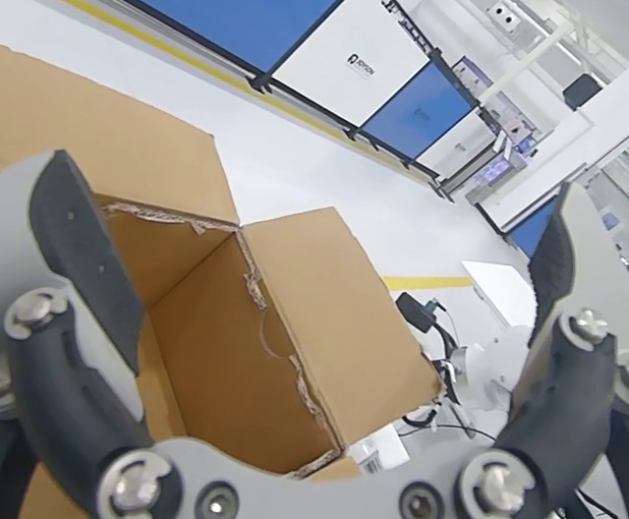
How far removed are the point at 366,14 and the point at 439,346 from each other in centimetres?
316.5

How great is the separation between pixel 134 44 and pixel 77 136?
92.78 inches

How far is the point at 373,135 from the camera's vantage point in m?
4.83

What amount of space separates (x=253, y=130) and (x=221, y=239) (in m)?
2.58

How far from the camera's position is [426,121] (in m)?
5.13

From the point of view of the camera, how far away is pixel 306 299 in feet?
1.70

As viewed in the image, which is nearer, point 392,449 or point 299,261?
point 299,261

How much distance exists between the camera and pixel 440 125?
17.582 ft

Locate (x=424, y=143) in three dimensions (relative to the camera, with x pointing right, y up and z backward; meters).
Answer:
(1.299, 1.340, -5.548)

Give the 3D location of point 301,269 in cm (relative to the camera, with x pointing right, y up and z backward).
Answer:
(-1.3, -1.0, -54.4)

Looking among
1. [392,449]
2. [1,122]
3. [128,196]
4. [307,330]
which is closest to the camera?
[1,122]

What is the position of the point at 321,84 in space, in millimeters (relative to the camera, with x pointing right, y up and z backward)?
(58, 1401, -3762)

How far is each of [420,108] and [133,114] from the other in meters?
4.74

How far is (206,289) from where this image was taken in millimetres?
529

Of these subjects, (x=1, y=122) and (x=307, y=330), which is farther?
(x=307, y=330)

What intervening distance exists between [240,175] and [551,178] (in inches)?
224.80

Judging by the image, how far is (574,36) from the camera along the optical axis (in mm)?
7294

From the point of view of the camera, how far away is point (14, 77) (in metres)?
0.36

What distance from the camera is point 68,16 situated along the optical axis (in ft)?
6.66

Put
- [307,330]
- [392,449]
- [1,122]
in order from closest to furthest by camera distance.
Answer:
[1,122] < [307,330] < [392,449]

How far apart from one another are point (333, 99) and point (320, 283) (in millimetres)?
3729

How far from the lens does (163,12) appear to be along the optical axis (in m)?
2.54
